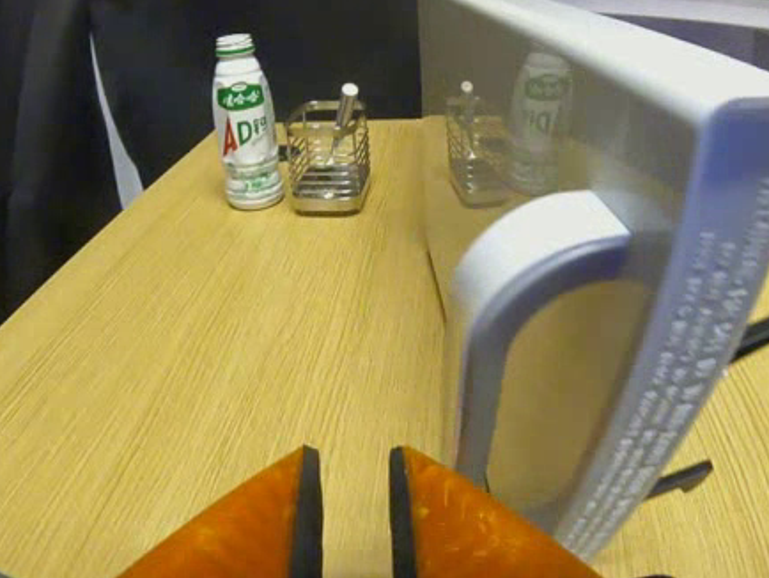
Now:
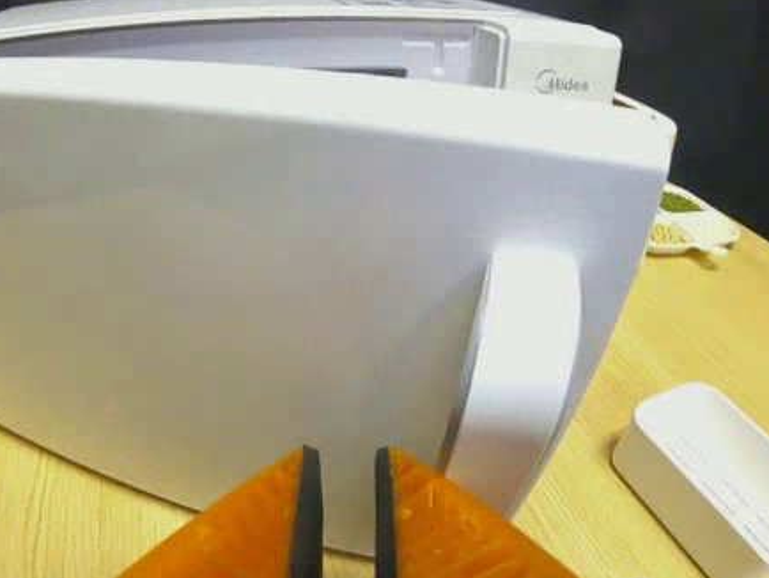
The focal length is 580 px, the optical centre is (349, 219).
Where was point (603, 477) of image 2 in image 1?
out of view
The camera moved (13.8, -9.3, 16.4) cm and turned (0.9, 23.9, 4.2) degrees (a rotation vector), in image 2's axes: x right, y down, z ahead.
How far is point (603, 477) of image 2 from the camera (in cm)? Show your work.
Match in image 1: out of view, so can't triangulate
Depth ≈ 28.6 cm
